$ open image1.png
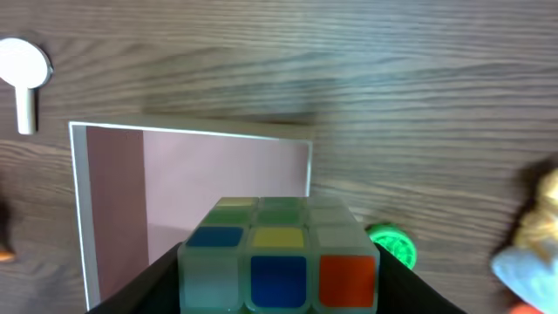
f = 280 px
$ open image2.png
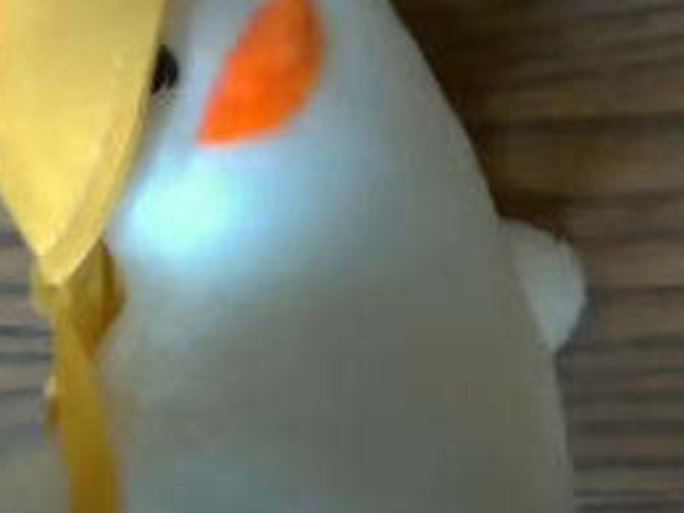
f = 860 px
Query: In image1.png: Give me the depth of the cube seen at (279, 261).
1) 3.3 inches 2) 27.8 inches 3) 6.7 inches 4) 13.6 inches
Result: 1)
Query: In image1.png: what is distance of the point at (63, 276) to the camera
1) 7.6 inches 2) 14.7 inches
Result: 2)
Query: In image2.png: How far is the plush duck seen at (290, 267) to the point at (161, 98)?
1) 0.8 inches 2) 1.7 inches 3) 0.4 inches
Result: 1)
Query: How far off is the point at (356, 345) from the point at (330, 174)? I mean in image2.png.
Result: 0.7 inches
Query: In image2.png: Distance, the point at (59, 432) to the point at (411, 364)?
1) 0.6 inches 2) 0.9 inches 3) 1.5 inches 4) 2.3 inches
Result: 3)
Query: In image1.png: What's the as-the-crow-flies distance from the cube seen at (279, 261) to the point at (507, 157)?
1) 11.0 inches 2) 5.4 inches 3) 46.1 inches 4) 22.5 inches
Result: 1)
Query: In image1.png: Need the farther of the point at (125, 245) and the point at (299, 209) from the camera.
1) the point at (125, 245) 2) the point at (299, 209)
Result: 1)
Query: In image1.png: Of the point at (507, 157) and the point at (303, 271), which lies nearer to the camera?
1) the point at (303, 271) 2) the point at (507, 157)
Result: 1)
